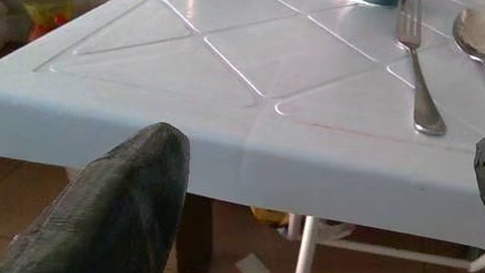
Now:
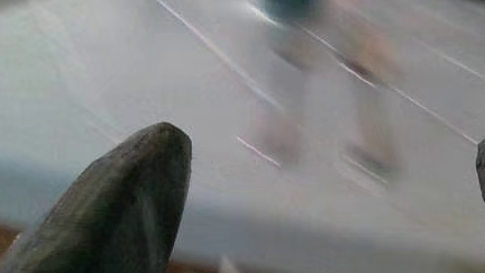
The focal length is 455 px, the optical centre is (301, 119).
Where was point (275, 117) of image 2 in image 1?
[403, 88]
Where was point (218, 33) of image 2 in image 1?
[318, 13]
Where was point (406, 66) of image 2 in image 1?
out of view
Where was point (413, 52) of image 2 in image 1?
out of view
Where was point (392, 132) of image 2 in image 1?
out of view
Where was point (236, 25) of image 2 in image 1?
[331, 5]
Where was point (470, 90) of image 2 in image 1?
out of view
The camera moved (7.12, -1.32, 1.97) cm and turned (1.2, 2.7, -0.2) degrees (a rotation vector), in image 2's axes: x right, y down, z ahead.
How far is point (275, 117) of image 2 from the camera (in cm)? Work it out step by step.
Same point in image 1: (403, 88)
Lens distortion: small
With the camera's turn undone = (403, 88) rotated by (-1.2, -2.7, 0.2) degrees = (381, 98)
Shift in x = 381 − 275 = 106 px
Pixels from centre = 381 − 301 = 80 px
Depth = (focal length × move right − pixels from centre × move ahead) ÷ shift = (455 × 7.12 − 80 × 1.97) ÷ 106 = (3239.6 − 157.6) ÷ 106 = 3082 ÷ 106 = 29.1 cm
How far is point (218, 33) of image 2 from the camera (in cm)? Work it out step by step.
Same point in image 1: (318, 13)
Lens distortion: small
With the camera's turn undone = (318, 13) rotated by (-1.2, -2.7, 0.2) degrees = (297, 23)
Shift in x = 297 − 218 = 79 px
Pixels from centre = 297 − 301 = -4 px
Depth = (focal length × move right − pixels from centre × move ahead) ÷ shift = (455 × 7.12 − (-4) × 1.97) ÷ 79 = (3239.6 − (-7.88)) ÷ 79 = 3247.48 ÷ 79 = 41.1 cm
